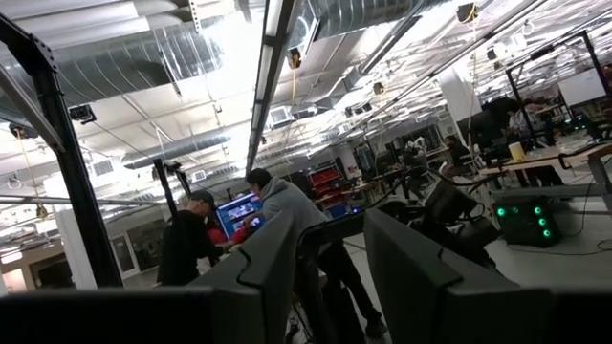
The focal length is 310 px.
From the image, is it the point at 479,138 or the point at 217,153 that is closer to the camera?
the point at 479,138

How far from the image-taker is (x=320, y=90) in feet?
18.743

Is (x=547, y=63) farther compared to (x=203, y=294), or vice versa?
(x=547, y=63)

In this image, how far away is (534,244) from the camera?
3.125m

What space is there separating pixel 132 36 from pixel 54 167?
3348 mm

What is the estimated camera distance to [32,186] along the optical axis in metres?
4.425

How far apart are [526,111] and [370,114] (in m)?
2.814

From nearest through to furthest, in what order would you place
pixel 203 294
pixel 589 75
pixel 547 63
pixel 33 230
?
1. pixel 203 294
2. pixel 589 75
3. pixel 547 63
4. pixel 33 230

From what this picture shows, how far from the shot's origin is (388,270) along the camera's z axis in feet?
0.279

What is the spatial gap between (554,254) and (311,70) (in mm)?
3769

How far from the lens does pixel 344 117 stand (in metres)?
6.051

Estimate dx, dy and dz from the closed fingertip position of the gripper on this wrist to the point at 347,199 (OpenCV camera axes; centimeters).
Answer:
(80.5, 54.9, 579.5)

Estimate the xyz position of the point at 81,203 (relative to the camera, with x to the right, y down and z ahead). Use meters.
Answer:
(-0.457, 0.069, 0.633)

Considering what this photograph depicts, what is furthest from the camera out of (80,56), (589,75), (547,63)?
(547,63)

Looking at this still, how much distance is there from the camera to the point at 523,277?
2.669 m

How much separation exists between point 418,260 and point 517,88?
4419 mm

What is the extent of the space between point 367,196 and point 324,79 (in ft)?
7.503

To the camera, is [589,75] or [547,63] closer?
[589,75]

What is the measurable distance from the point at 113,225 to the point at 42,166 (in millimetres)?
1368

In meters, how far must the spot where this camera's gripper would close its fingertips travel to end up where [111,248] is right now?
0.702

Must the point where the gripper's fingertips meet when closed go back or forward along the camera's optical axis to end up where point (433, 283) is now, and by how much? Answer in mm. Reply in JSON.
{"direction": "back", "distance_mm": 47}

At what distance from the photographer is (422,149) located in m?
5.718

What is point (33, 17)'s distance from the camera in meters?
1.620

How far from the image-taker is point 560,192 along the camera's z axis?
2914mm

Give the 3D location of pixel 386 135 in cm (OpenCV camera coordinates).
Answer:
(158.7, -65.9, 600.3)

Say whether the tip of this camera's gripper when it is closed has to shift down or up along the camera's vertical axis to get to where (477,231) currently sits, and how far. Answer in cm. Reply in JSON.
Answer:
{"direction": "down", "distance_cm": 9.7}

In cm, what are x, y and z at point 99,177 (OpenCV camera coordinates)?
(-328.3, 12.9, 495.5)
